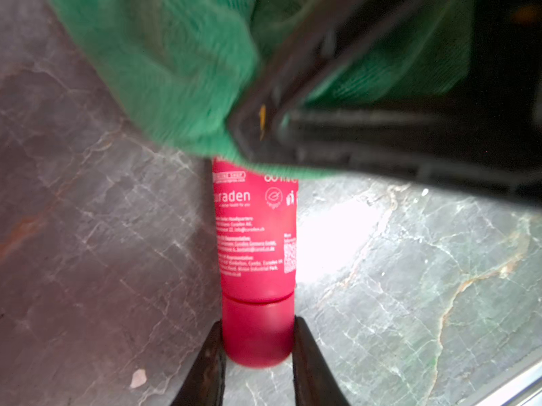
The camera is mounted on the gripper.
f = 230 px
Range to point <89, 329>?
Roughly 0.094 m from the viewpoint.

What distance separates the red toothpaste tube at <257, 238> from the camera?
About 0.075 m from the camera.

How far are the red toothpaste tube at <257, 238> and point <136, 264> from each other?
Looks like 0.058 m.

